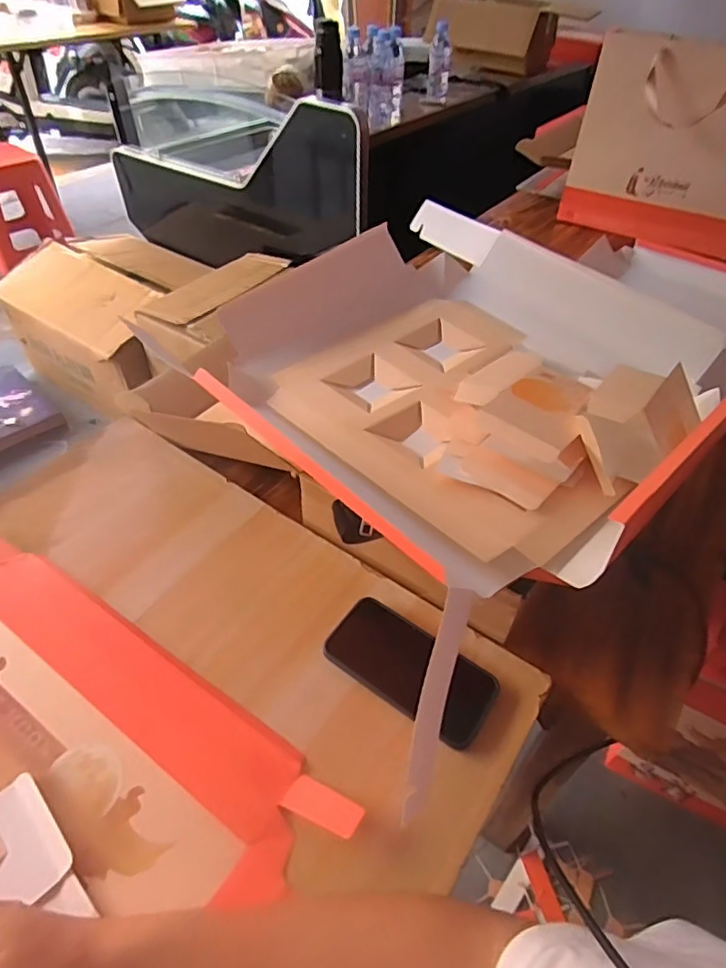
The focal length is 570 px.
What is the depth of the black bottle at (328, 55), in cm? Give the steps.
Edges: (329, 19), (328, 99)
Real span ≈ 20.4 cm
Span in the image = √((329 − 328)² + (99 − 19)²) = 80 px
Depth = focal length × real span / span in the image = 570 × 20.4 / 80 = 145.3 cm
